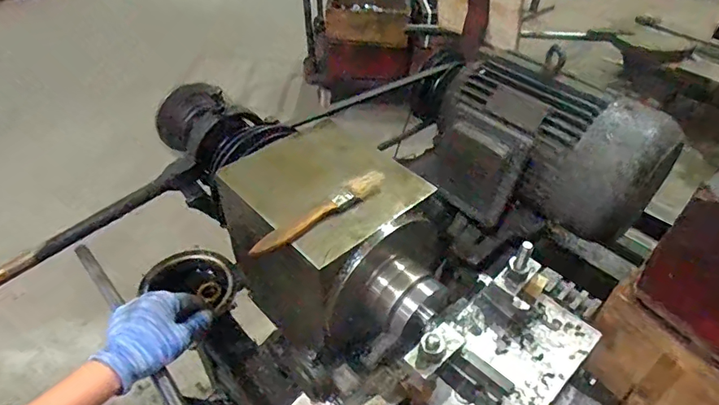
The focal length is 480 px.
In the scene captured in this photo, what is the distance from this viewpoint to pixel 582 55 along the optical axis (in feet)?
4.232

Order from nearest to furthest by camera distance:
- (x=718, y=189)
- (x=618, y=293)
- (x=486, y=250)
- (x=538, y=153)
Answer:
1. (x=718, y=189)
2. (x=618, y=293)
3. (x=538, y=153)
4. (x=486, y=250)

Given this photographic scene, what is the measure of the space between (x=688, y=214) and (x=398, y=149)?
0.434 m

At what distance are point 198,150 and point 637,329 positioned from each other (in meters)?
0.564

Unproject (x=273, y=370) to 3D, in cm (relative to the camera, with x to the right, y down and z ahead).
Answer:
(-12.0, 23.4, 66.8)

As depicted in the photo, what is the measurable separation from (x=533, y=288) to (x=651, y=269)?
0.135 m

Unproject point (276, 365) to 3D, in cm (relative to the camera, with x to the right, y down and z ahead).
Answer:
(-11.5, 22.8, 66.9)

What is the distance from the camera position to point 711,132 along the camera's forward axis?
108.9 centimetres

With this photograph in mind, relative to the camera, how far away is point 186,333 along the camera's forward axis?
49.7 cm

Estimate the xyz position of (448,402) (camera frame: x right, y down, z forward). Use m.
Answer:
(0.078, 0.176, 0.422)

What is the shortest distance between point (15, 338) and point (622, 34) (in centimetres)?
162.3

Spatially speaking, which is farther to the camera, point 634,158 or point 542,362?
point 634,158

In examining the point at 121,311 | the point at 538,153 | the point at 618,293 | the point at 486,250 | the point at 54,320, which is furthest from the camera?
the point at 54,320

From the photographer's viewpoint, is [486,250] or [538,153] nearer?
[538,153]

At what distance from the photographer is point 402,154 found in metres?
0.802

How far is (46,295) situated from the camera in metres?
1.169

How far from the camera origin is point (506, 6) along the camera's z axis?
879 millimetres

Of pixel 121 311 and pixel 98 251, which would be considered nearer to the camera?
pixel 121 311

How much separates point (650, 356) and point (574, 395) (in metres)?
0.133

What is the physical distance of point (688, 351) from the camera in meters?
0.505

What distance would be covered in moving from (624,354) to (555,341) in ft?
0.617

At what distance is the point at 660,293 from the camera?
0.507 m

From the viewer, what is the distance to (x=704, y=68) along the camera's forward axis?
3.582ft
